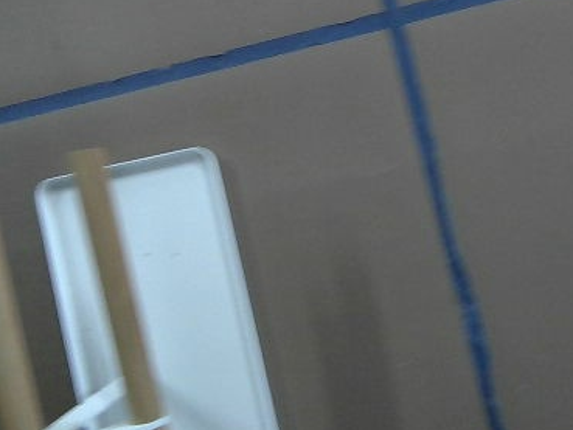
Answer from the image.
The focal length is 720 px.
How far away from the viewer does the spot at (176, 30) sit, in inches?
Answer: around 16.3 in
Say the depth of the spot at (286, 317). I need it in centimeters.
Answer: around 41.0 cm
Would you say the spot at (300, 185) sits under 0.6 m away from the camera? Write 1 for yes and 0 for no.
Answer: 1
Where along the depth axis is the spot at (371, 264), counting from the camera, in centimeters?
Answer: around 40.1 cm
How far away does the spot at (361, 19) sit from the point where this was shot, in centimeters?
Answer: around 39.8 cm
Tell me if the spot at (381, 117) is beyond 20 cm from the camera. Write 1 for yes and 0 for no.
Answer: 1
